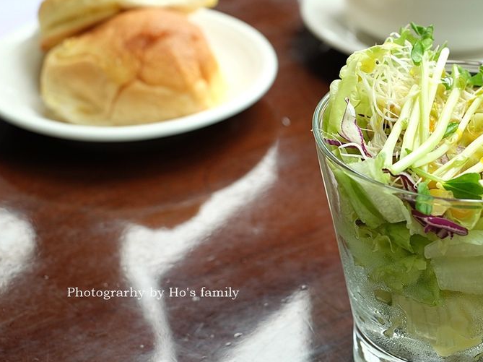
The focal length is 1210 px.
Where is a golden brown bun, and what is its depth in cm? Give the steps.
Position in the image: (131, 71)
Edge pixels: (40, 84), (214, 60)
Size in the image = sqrt((214 - 40)**2 + (84 - 60)**2) = 176 px
Physical size ~ 7.8 cm
Distance = focal length * physical size / size in the image = 1210 * 7.8 / 176 = 53.6 cm
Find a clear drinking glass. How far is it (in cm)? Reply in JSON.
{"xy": [473, 275], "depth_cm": 35.9}
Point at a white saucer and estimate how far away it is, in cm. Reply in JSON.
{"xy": [349, 40], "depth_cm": 61.8}
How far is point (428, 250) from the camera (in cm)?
35.6
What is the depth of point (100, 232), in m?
0.48
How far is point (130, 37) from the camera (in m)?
0.54
